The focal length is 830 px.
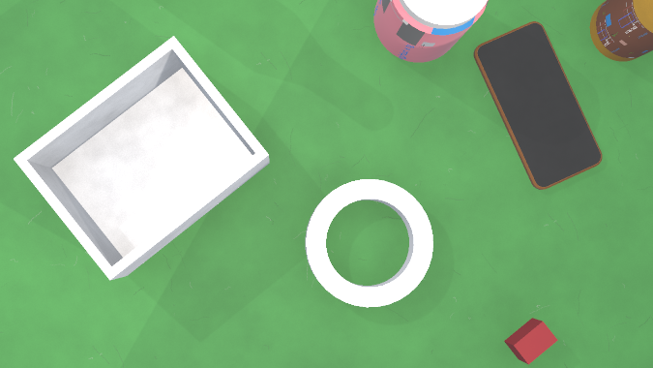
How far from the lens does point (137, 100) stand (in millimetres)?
726

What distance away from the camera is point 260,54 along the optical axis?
0.744 meters

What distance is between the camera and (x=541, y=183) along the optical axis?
744 millimetres

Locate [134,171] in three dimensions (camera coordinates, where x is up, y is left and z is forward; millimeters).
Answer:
(11, 168, 727)

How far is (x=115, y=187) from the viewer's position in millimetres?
725

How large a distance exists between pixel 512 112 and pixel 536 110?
0.022 meters

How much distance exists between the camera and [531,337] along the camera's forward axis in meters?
0.713

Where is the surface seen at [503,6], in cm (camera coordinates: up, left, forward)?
(16.2, -16.2, 76.1)

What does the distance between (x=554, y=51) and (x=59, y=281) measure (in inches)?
19.07

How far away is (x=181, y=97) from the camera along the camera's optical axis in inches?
28.88

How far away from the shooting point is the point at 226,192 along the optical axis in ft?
2.268

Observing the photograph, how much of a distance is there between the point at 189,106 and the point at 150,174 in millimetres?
69

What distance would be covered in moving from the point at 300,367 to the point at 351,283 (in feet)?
0.293

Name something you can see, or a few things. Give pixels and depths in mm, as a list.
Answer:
- phone (537, 106): 748 mm
- block (530, 340): 712 mm

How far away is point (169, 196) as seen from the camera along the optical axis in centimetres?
72.7
